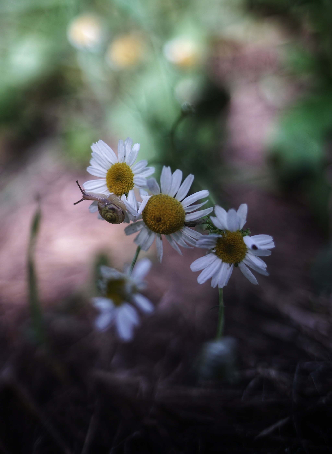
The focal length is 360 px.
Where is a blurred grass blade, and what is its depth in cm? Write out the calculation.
Position in the image: (33, 281)
Edge pixels: (38, 202), (38, 342)
Size in pixels = 342 - 202 = 140 px
Physical size: about 4.7 cm
Distance = focal length * physical size / size in pixels = 360 * 4.7 / 140 = 12.1 cm
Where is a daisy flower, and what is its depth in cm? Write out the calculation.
Position in the image: (167, 213)
Edge pixels: (145, 250), (191, 175)
Size in pixels = sqrt((191 - 145)^2 + (250 - 175)^2) = 88 px
Physical size: about 2.3 cm
Distance = focal length * physical size / size in pixels = 360 * 2.3 / 88 = 9.4 cm
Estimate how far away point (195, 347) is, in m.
0.135
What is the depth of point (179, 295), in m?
0.155
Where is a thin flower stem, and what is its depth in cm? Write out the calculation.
Position in the image: (220, 315)
Edge pixels: (219, 338), (221, 288)
Size in pixels = sqrt((221 - 219)^2 + (338 - 288)^2) = 50 px
Physical size: about 1.4 cm
Distance = focal length * physical size / size in pixels = 360 * 1.4 / 50 = 10.1 cm
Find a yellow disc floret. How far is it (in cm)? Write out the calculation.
Position in the image: (164, 214)
Edge pixels: (145, 206), (184, 224)
Size in pixels = sqrt((184 - 145)^2 + (224 - 206)^2) = 43 px
Physical size: about 1.1 cm
Distance = focal length * physical size / size in pixels = 360 * 1.1 / 43 = 9.2 cm
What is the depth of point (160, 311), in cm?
14.9
